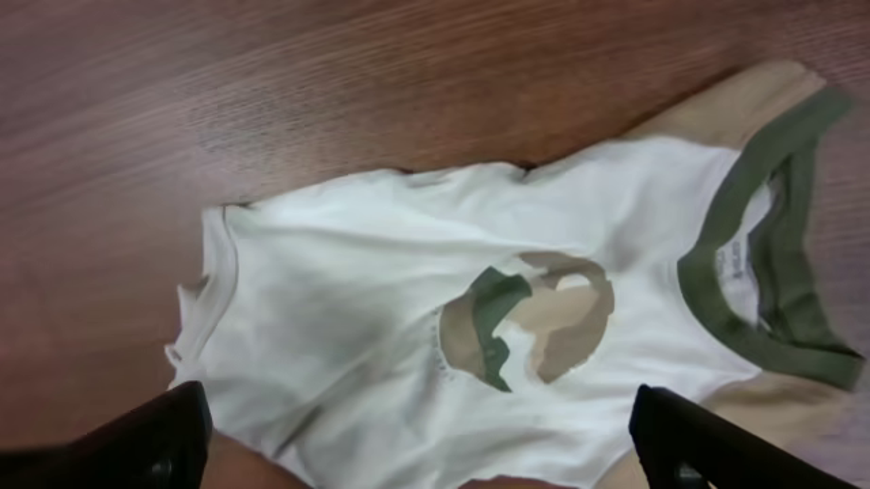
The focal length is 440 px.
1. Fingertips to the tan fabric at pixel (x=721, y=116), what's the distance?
18.6 cm
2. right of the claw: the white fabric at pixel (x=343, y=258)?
no
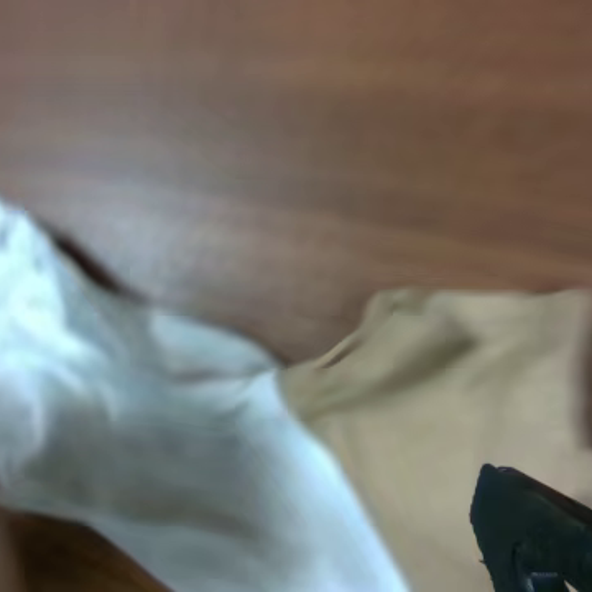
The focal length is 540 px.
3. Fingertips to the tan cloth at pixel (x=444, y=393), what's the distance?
10.7 cm
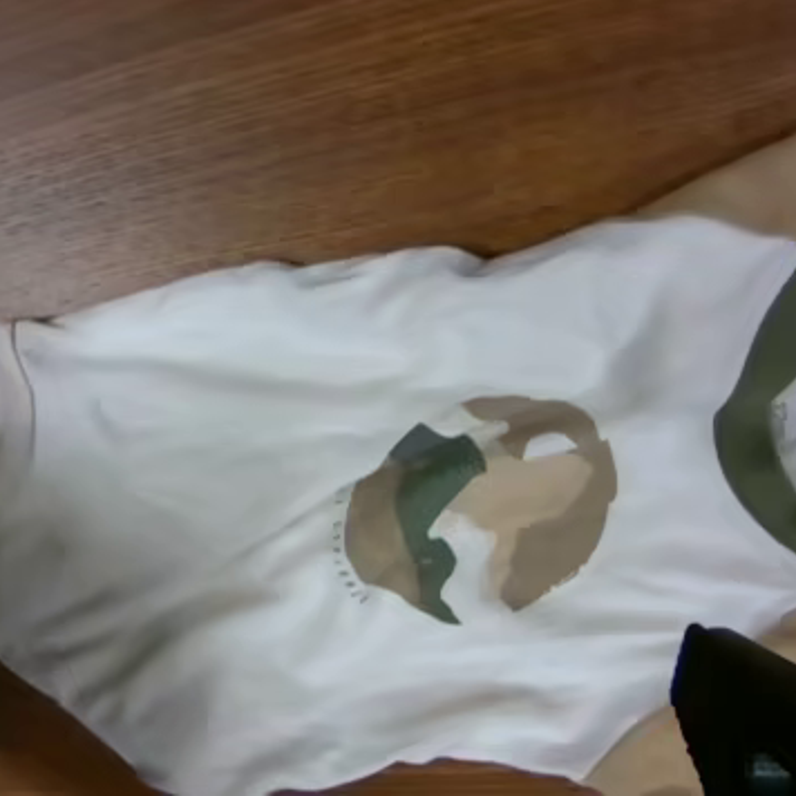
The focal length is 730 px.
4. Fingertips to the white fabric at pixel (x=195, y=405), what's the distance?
17.9 cm
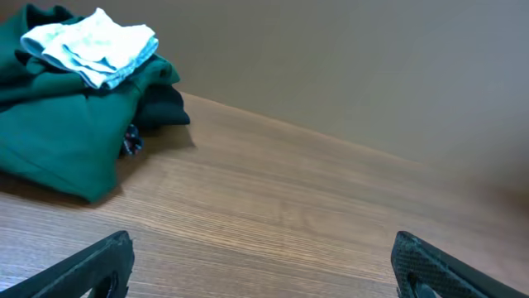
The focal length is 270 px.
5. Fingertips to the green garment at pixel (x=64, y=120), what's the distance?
29.2 cm
